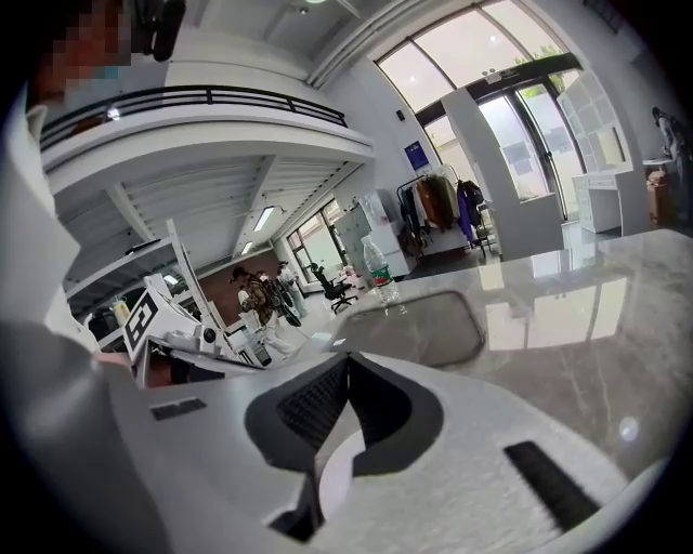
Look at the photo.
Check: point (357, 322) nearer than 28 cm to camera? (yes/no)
No.
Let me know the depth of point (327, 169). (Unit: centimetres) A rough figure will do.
Point (327, 169) sits about 326 cm away.
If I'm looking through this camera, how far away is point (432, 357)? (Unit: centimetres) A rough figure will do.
Estimated at 24 cm.
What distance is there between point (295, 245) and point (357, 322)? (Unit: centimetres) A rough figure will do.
That's roughly 473 cm.
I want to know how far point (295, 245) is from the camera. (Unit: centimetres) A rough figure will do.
The depth is 481 cm.
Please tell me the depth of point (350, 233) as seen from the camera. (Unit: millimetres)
3490 mm, roughly.
